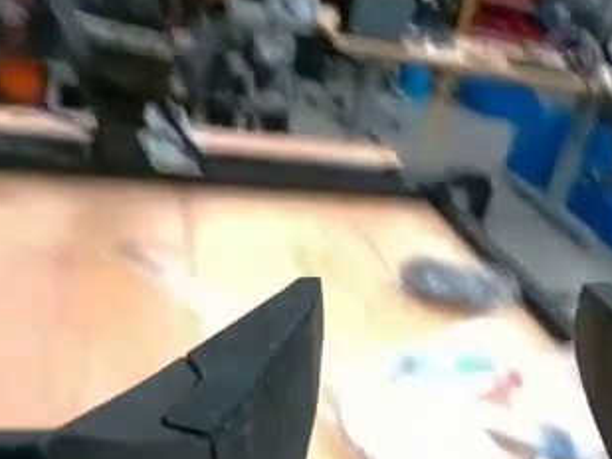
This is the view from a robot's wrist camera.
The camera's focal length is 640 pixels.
(1) Work out how far the spot at column 70, row 131 is from the camera's viewpoint.
a. 711 millimeters
b. 401 millimeters
Solution: a. 711 millimeters
(2) Determine whether the spot at column 210, row 169 is positioned at a distance of less than 320 millimeters from the camera.
a. No
b. Yes
Solution: a. No
(3) the camera and the spot at column 549, row 321 less than 200 millimeters apart?
a. Yes
b. No
Solution: b. No
(4) What is the depth value of the spot at column 577, row 252?
a. 4012 millimeters
b. 2831 millimeters
Solution: b. 2831 millimeters
(5) farther from camera: the spot at column 268, row 317 or the spot at column 204, row 173?
a. the spot at column 204, row 173
b. the spot at column 268, row 317
Solution: a. the spot at column 204, row 173
(6) What's the distance from my viewpoint to the spot at column 8, row 220?
a. 274 millimeters
b. 565 millimeters
Solution: b. 565 millimeters
(7) From the spot at column 70, row 131, how far is the spot at column 268, row 317?
a. 678 millimeters
b. 1241 millimeters
Solution: a. 678 millimeters
